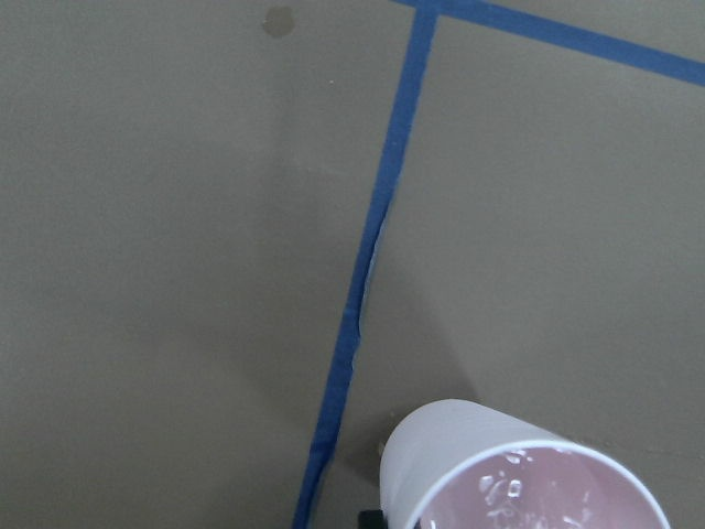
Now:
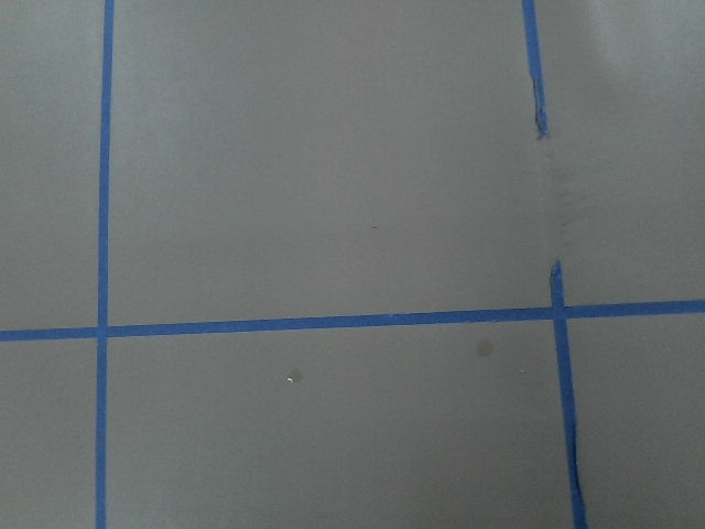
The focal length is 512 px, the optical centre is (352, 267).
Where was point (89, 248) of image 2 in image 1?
out of view
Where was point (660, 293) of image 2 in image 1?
[599, 24]
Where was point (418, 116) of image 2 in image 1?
out of view
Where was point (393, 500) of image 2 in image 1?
[22, 250]
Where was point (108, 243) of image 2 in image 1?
out of view
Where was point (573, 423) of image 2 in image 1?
[388, 196]
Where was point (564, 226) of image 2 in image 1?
out of view
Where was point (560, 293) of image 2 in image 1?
out of view
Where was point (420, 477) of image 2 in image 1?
[86, 221]
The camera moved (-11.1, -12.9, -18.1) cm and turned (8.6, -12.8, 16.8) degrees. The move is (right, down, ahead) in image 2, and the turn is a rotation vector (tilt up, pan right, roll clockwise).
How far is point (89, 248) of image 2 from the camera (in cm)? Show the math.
Match in image 1: out of view, so can't triangulate
Depth ≈ 48.4 cm
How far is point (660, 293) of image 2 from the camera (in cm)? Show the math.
Match in image 1: (599, 24)
Lens distortion: small
Corrected for the turn = (599, 24) rotated by (-8.6, 12.8, -16.8) degrees = (653, 9)
Disparity in y = 9 - 293 = -284 px
Pixels from centre = 9 - 267 = -258 px
Depth = (focal length * move down - pixels from centre * move ahead) / disparity = (512 * (-12.9) - (-258) * (-18.1)) / (-284) = (-6604.8 - 4669.8) / (-284) = -11274.6 / (-284) = 39.7 cm
